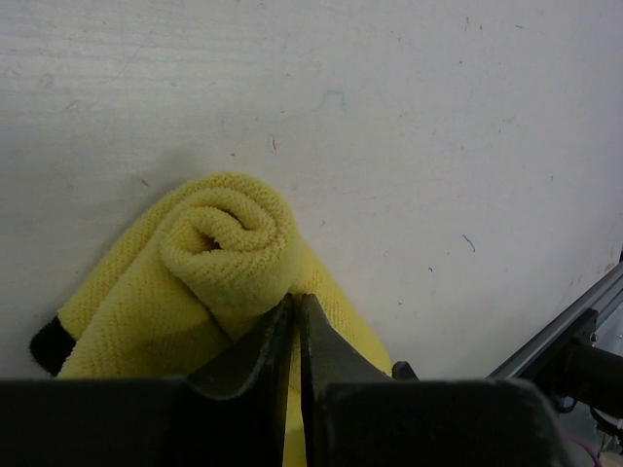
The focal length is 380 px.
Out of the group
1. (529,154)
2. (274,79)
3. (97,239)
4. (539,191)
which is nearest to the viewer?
(97,239)

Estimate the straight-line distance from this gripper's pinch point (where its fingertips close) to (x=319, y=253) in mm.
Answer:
32

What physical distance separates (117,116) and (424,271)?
7.21 inches

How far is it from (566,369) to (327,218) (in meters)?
0.391

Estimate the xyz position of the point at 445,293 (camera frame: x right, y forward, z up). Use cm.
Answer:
(8.5, 25.4, -3.8)

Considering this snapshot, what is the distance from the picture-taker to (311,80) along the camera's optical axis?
0.152 metres

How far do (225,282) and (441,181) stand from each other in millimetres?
158

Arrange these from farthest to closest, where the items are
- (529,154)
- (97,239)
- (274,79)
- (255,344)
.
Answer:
(529,154), (274,79), (97,239), (255,344)

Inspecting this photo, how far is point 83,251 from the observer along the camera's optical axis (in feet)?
0.371

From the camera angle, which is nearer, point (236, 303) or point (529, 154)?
point (236, 303)

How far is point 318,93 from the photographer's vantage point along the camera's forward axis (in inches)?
6.13

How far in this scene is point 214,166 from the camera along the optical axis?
13.4 centimetres

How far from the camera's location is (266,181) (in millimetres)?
149

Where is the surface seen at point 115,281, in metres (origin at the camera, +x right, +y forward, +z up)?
(-0.061, 0.114, -0.014)

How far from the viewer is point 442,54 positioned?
0.660 ft

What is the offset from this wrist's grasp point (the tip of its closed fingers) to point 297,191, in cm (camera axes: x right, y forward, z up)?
(0.0, 1.1, 4.3)

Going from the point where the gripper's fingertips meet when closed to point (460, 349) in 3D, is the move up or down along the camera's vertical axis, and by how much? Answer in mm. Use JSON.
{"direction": "down", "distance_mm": 61}

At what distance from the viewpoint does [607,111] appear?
38.9cm

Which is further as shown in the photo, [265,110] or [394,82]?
[394,82]

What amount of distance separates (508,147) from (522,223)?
0.074 m

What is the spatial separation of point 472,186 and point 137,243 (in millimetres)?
207

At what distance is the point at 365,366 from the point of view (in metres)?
0.080

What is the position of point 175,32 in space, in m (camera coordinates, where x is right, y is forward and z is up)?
(-0.044, 0.117, 0.064)

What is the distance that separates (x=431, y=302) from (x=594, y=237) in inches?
13.16

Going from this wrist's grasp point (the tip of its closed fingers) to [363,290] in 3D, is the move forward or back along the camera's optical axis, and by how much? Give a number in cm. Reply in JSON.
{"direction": "forward", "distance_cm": 5.1}

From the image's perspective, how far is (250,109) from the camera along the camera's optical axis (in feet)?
0.453

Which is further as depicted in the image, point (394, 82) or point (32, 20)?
point (394, 82)
